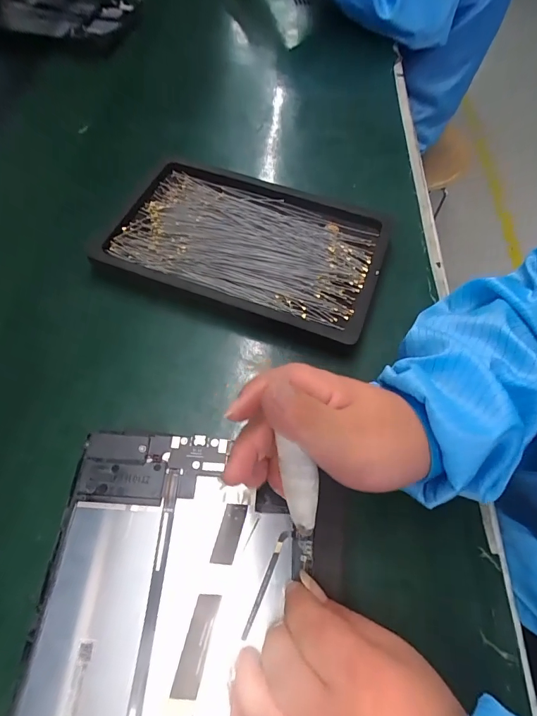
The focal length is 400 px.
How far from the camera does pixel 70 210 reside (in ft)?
1.393

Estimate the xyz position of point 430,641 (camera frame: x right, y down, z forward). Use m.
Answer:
(0.101, 0.176, 0.247)

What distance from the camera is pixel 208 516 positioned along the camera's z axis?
24.0 cm

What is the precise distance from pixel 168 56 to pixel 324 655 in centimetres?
87.5

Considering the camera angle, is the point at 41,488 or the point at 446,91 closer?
the point at 41,488

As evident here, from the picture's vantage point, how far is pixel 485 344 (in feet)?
0.776

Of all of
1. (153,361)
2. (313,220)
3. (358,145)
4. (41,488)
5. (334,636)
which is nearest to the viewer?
(334,636)

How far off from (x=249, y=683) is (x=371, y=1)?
738mm

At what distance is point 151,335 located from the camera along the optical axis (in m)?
0.326

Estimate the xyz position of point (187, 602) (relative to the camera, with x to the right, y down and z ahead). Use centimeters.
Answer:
(-4.4, 13.3, 21.5)

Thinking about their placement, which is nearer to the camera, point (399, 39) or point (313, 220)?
point (313, 220)

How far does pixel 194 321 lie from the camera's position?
32.4cm

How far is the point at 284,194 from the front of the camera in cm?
39.2

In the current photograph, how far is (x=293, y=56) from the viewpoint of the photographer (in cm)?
62.5

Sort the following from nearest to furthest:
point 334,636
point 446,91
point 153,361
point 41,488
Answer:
point 334,636
point 41,488
point 153,361
point 446,91

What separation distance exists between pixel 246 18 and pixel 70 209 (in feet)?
2.388

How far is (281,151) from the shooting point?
45.6 centimetres

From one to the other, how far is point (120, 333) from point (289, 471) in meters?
0.201

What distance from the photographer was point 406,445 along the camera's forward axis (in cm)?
19.2

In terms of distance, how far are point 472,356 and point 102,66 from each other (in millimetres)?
674

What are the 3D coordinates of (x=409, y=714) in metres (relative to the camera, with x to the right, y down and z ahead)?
(0.056, 0.143, 0.159)

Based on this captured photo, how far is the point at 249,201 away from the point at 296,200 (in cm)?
4.6
